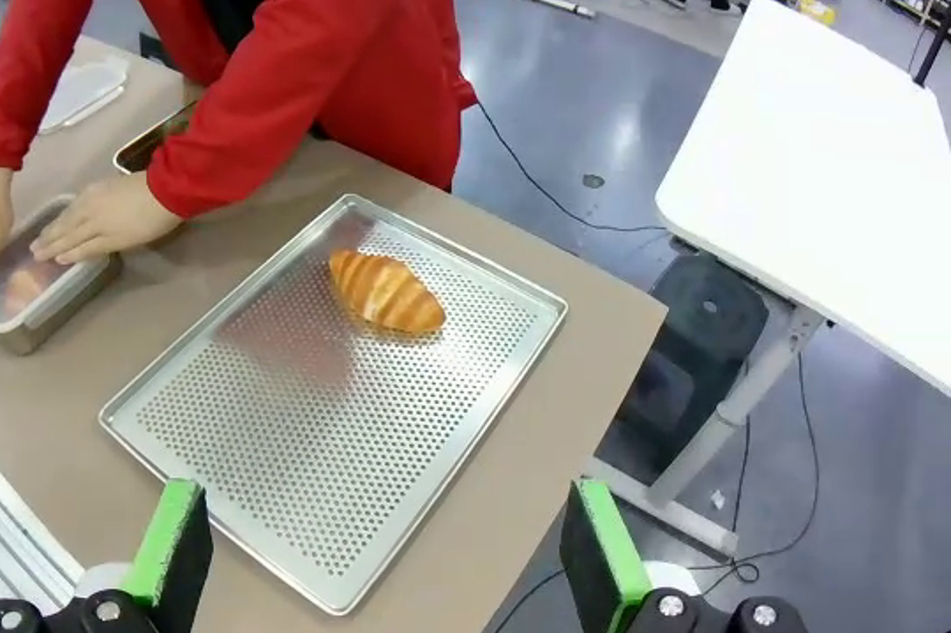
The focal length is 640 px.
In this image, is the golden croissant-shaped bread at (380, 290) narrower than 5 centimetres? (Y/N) N
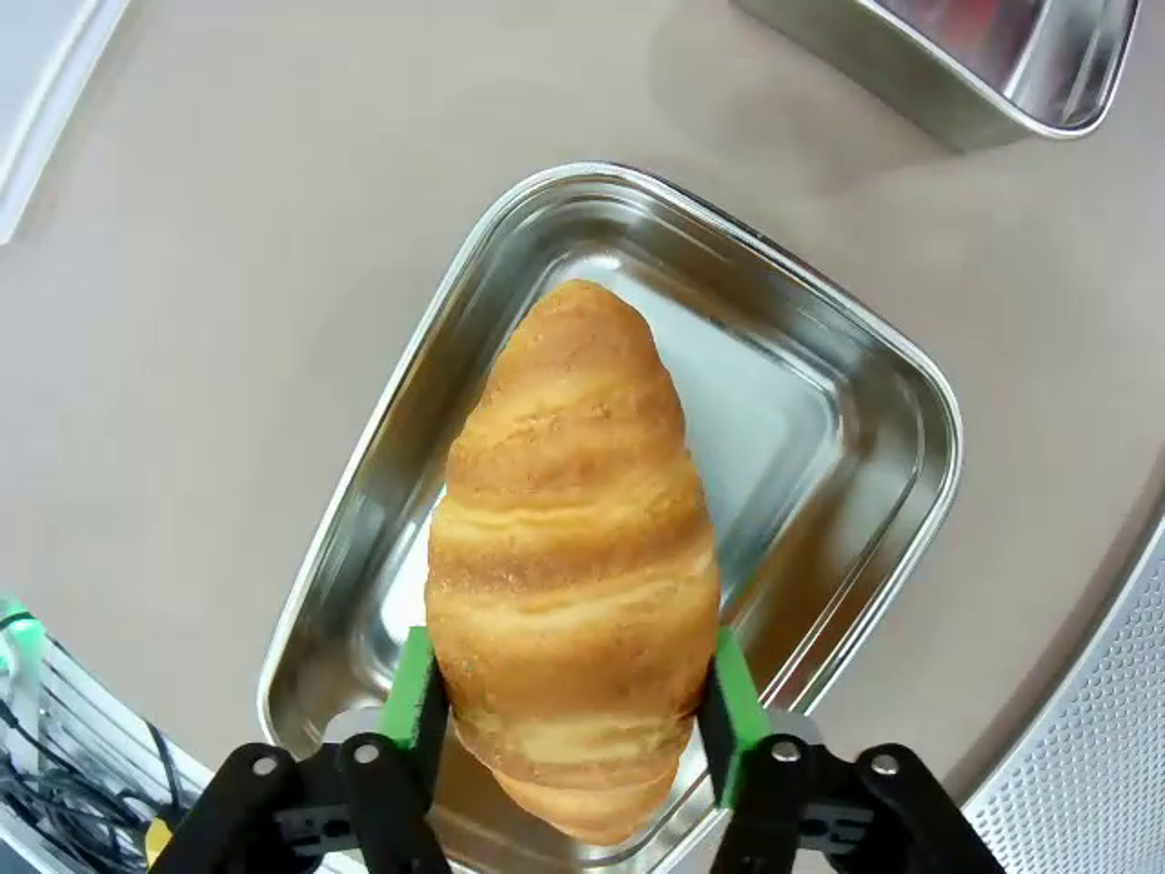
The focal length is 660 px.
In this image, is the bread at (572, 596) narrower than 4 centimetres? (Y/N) N
